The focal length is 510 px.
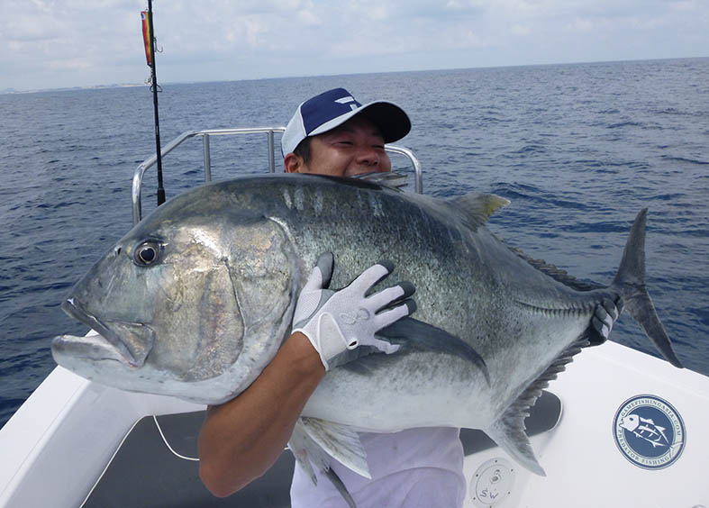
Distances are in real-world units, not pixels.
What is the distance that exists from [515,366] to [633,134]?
2324 cm

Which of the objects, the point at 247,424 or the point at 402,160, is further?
the point at 402,160

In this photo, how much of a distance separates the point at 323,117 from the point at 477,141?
70.9ft

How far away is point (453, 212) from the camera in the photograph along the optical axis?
5.55 feet

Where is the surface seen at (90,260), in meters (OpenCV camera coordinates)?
(-5.11, 0.13, 9.77)

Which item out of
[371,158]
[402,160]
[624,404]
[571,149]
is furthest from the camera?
[571,149]

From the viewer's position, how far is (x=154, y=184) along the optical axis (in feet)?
47.2

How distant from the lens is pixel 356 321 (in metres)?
1.28

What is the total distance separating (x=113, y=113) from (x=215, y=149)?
128ft

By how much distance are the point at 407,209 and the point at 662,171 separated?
1568cm

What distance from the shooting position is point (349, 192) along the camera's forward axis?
1455 millimetres

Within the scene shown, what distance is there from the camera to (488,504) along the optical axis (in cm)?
282

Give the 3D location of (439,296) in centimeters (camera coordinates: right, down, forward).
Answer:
(24, 12, 145)

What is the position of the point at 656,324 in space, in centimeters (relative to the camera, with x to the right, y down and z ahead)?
(125, 29, 209)

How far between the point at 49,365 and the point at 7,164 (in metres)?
18.8

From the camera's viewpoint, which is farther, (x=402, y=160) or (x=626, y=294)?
(x=402, y=160)

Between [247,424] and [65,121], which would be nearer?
[247,424]

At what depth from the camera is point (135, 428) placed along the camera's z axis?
2885mm

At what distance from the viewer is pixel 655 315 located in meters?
2.08

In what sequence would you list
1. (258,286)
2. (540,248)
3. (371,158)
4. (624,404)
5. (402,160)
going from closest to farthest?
(258,286) → (371,158) → (624,404) → (540,248) → (402,160)

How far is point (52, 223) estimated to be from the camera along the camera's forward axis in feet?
40.8

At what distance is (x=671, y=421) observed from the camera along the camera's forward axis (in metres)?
2.67

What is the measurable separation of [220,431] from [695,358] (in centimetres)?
643
